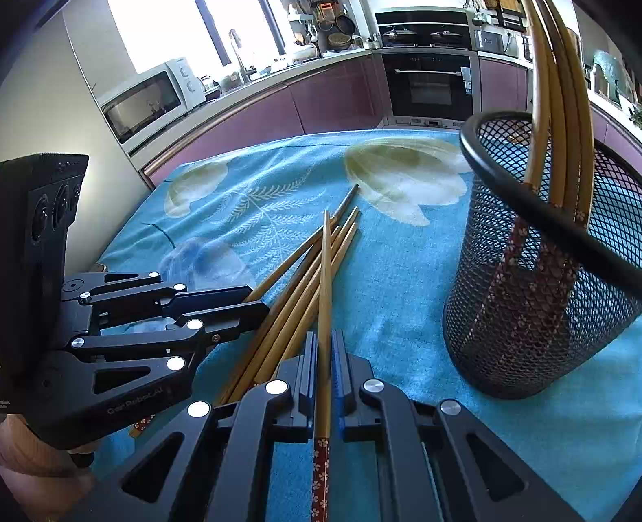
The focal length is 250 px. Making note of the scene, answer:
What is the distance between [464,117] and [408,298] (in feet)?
7.733

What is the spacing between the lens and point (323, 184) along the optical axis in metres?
0.230

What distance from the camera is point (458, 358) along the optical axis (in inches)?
3.91

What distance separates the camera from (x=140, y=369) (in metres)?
0.072

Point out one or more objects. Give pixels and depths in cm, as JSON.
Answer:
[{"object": "microwave", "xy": [148, 102], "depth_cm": 57.0}]

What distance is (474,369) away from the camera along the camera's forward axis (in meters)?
0.089

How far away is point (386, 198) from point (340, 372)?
15.1cm

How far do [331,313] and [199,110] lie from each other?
29.74 inches

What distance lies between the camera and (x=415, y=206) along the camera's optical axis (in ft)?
0.594

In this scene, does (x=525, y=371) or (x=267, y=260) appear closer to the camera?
(x=525, y=371)

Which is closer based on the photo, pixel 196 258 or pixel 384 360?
pixel 384 360

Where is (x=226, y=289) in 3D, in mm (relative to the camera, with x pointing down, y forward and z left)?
(17, 144, 58)

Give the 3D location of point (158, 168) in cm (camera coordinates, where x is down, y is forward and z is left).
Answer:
(-24.9, 51.9, 42.0)

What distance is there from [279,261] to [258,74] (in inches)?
65.18

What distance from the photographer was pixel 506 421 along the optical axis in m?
0.073

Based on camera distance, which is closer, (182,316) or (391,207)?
(182,316)

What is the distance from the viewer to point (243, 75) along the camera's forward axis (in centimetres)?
115.5

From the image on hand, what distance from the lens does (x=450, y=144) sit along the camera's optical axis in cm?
21.0
